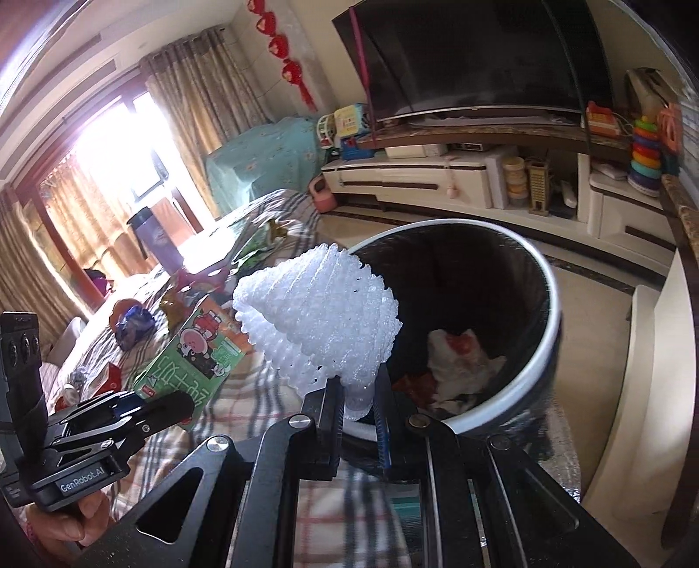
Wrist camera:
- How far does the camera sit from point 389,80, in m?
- Looks like 1.016 metres.
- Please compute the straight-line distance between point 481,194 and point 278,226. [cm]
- It's about 86.5 centimetres.
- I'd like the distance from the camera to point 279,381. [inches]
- Close to 7.5 inches.
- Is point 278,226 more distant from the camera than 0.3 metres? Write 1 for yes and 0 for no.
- 1
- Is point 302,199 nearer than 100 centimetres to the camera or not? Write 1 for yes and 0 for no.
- 1
